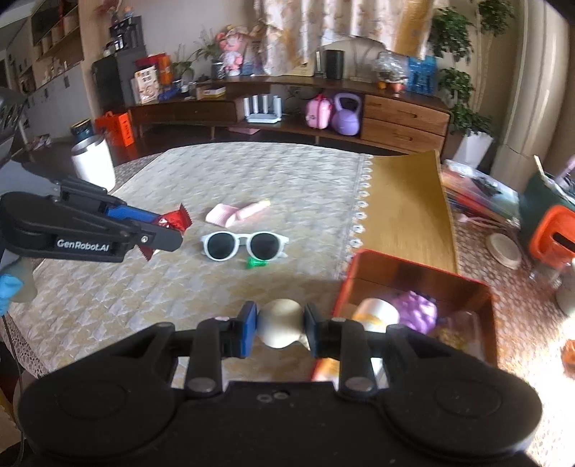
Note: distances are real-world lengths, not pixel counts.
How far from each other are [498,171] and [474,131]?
0.33 m

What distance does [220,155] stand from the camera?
62.2 centimetres

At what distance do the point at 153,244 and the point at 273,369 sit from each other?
0.18 meters

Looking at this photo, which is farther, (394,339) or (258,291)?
(258,291)

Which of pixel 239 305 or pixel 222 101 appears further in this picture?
pixel 222 101

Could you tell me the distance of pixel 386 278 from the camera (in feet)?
1.01

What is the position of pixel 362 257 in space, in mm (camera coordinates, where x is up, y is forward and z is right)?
(-15, 298, 91)

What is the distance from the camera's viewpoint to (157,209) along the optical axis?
468 millimetres

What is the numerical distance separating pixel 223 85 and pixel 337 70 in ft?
2.69

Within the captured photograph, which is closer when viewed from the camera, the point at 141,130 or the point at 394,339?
the point at 394,339

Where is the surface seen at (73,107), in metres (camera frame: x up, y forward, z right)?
(1.602, 2.081, -2.446)

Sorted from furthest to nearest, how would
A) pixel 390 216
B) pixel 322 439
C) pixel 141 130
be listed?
pixel 141 130 → pixel 390 216 → pixel 322 439

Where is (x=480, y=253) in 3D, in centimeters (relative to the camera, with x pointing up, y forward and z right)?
(-1.6, 37.4, 34.5)

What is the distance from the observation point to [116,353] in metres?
0.07

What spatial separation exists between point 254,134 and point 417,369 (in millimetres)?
2070

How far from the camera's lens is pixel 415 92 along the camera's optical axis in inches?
54.07

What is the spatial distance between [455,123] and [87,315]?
5.602 ft

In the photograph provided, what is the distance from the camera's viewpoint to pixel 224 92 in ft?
5.58

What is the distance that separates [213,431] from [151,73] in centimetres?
257.9

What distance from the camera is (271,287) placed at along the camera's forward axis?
33.6 cm

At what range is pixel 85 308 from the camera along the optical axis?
303 millimetres

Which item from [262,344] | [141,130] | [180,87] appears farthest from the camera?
[141,130]

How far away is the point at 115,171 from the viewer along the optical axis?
624 mm
